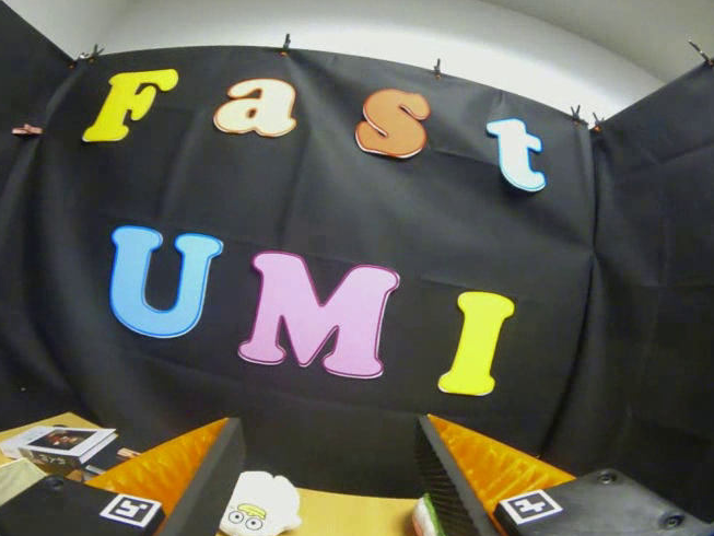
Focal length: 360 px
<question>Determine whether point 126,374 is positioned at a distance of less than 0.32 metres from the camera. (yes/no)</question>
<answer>no</answer>
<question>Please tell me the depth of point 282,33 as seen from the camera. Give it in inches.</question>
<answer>In camera coordinates, point 282,33 has a depth of 39.6 inches.</answer>
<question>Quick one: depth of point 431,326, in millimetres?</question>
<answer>The distance from the camera to point 431,326 is 877 millimetres.</answer>
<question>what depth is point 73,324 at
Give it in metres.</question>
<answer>Measured from the camera, point 73,324 is 0.765 metres away.</answer>
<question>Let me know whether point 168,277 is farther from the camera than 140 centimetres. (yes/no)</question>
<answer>no</answer>
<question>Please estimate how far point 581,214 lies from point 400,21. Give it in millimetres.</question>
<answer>The real-world distance between point 581,214 and point 400,21 is approximately 1033 millimetres.</answer>
